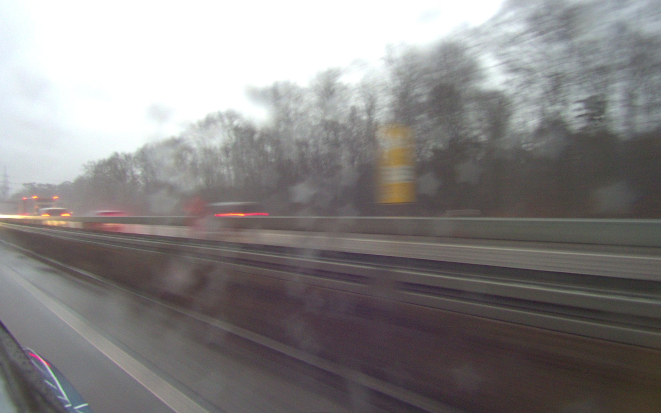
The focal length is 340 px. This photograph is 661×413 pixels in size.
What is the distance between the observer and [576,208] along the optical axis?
8.88 feet

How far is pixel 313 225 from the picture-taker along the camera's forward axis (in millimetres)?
4471

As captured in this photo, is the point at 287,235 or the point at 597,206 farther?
the point at 287,235

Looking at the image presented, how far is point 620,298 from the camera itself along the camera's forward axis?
92.4 inches

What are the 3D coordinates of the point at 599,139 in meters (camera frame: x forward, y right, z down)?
(31.15, 24.84, -5.81)

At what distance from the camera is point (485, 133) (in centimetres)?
3342

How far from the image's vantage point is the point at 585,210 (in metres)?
2.61

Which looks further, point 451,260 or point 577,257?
point 451,260

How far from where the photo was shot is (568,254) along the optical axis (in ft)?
8.95

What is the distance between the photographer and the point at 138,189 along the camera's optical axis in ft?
12.0

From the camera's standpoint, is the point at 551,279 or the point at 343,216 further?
the point at 343,216

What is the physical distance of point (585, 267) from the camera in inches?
119

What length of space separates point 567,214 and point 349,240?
7.16 feet

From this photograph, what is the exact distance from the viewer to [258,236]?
201 inches

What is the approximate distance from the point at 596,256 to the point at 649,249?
30 cm

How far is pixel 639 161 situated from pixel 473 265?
35.3 meters

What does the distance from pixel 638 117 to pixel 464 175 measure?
14.1 m

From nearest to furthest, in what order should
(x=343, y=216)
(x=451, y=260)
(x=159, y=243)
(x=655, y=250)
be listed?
(x=655, y=250) < (x=451, y=260) < (x=343, y=216) < (x=159, y=243)

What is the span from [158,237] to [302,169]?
50111 mm

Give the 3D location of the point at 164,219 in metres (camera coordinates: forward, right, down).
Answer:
(7.27, -3.41, 0.30)

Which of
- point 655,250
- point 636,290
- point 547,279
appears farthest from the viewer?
point 547,279

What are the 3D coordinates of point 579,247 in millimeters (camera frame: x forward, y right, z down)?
(2681, 1987, 318)

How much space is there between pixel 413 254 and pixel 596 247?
1.60 meters
